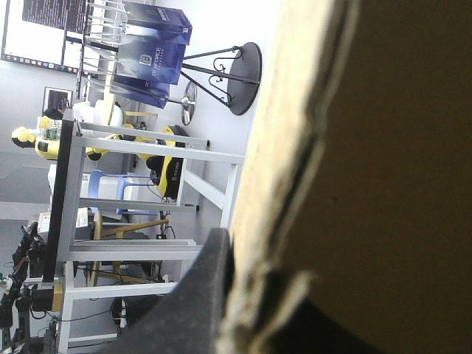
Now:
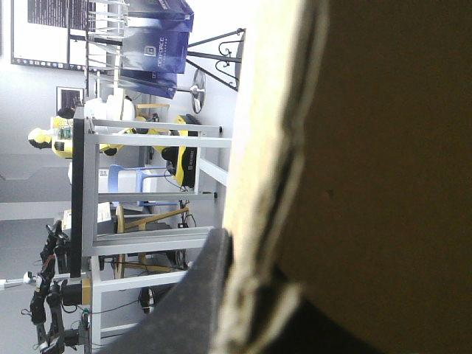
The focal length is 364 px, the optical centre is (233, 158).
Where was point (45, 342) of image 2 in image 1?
[9, 348]
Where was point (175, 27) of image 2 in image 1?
[173, 39]
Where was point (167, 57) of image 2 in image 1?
[161, 67]
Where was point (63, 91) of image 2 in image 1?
[51, 91]
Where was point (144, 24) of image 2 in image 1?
[142, 33]
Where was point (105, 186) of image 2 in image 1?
[85, 191]
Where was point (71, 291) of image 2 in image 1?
[42, 296]
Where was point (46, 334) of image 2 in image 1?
[10, 339]
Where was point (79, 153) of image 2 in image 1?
[64, 154]
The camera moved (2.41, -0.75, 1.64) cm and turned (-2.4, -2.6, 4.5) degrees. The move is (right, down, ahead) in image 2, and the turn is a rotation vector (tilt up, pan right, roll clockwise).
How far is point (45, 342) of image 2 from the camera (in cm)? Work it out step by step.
Match in image 1: (9, 348)
Lens distortion: small
Corrected for the turn = (9, 348) rotated by (2.4, 2.6, -4.5) degrees = (50, 340)
Shift in x = 50 − 45 = 5 px, too small to triangulate
Depth ≈ 289.5 cm
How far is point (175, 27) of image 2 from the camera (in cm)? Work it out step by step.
Match in image 1: (173, 39)
Lens distortion: small
Corrected for the turn = (173, 39) rotated by (2.4, 2.6, -4.5) degrees = (179, 27)
Shift in x = 179 − 175 = 4 px, too small to triangulate
Depth ≈ 294.5 cm
